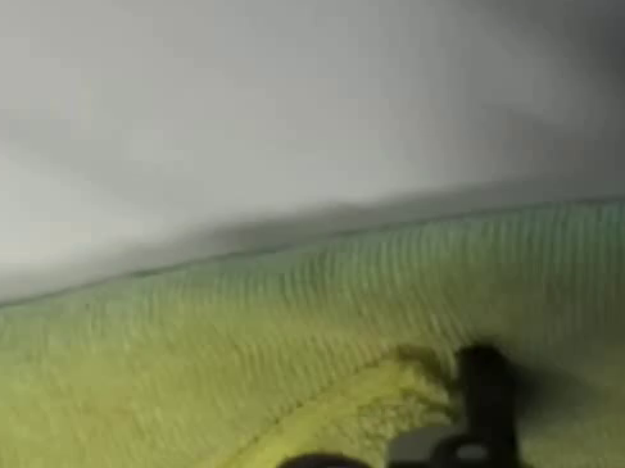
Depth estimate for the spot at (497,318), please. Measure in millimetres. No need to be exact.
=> 152 mm.
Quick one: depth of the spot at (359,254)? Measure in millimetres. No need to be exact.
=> 157 mm.
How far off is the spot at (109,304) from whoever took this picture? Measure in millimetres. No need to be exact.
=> 176 mm.
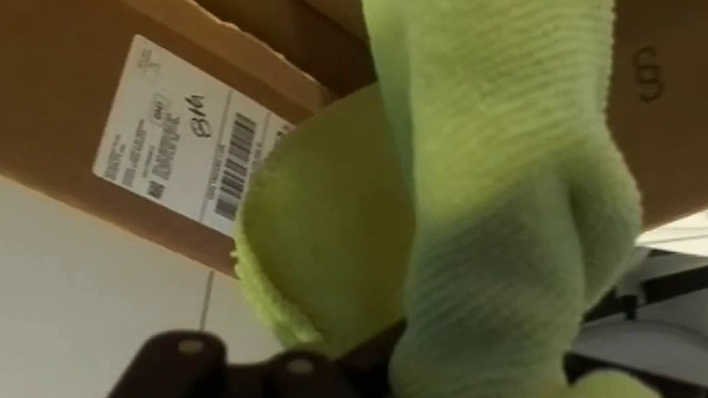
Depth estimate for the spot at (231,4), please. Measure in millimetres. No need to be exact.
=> 549 mm.
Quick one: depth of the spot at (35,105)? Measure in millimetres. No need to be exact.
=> 413 mm.
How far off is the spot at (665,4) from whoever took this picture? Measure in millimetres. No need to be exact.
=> 429 mm.
